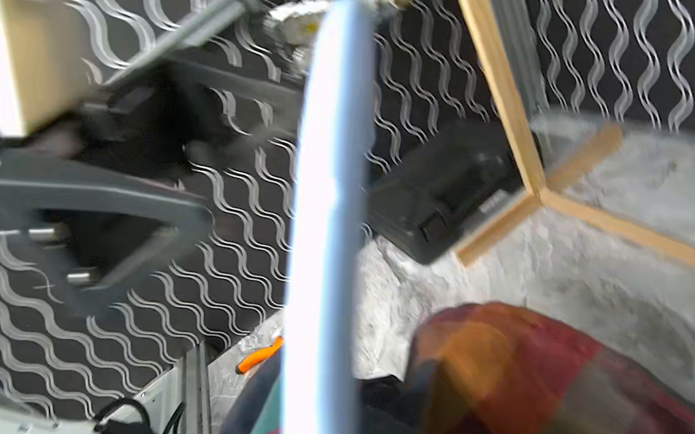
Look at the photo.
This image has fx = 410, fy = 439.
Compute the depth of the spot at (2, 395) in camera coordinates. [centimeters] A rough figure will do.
64 centimeters
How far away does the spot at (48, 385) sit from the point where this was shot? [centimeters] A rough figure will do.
67 centimeters
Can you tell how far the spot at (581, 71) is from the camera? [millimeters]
662 millimeters
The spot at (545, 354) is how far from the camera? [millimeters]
231 millimeters
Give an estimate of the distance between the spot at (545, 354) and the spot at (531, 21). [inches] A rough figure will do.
25 inches
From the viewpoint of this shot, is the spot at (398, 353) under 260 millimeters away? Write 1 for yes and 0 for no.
0
